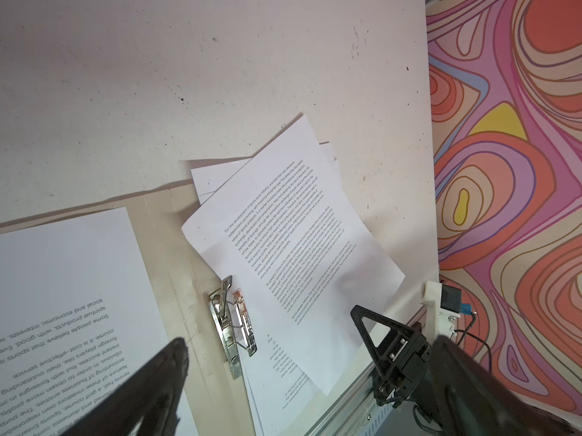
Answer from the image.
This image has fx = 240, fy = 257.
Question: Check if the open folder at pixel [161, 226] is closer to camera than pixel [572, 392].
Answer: yes

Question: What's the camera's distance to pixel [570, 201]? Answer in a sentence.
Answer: That's 47.5 cm.

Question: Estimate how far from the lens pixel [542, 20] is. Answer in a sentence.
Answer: I'd say 46.3 cm.

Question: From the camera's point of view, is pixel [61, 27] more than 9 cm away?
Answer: yes

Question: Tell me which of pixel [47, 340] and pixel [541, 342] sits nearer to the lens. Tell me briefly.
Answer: Closer: pixel [47, 340]

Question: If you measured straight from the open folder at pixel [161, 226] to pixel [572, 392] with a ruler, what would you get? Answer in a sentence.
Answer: My estimate is 90.8 cm.

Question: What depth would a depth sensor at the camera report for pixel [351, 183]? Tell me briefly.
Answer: 39.9 cm from the camera.

